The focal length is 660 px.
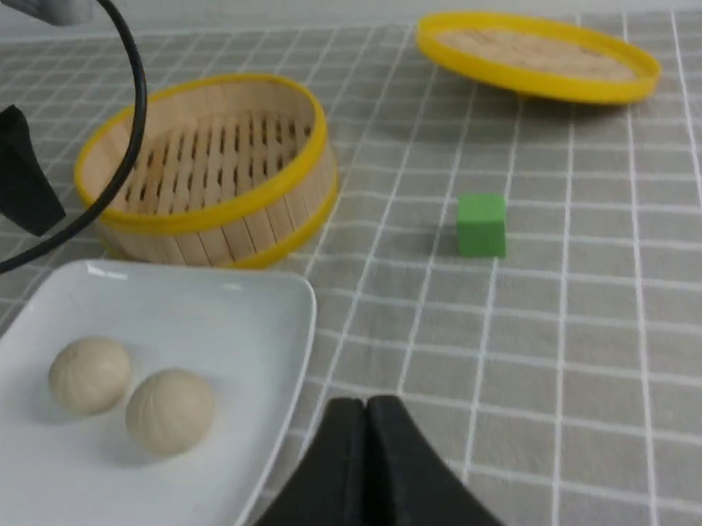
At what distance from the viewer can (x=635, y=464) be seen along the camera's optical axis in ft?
1.186

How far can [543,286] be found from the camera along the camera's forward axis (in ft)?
1.526

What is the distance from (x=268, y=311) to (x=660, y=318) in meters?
0.261

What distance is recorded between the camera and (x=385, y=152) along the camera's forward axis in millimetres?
612

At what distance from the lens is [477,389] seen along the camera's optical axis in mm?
413

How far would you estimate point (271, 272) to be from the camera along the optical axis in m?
0.478

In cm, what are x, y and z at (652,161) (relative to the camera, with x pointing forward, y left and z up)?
(54.1, -24.1, 8.2)

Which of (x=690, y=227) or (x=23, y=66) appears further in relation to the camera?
(x=23, y=66)

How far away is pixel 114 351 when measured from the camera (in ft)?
1.415

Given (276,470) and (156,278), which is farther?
(156,278)

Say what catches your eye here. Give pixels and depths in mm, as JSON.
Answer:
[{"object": "round yellow-rimmed bamboo steamer basket", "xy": [205, 169], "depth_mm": 589}]

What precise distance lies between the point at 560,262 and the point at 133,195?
35.4 cm

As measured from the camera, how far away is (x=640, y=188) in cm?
52.0

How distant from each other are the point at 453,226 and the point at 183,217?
206mm

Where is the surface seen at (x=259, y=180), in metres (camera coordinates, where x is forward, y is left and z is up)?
(0.569, 0.078, 0.071)

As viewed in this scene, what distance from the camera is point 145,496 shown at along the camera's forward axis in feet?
1.261

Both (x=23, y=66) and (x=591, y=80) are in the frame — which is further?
(x=23, y=66)

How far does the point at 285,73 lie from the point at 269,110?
0.473 ft
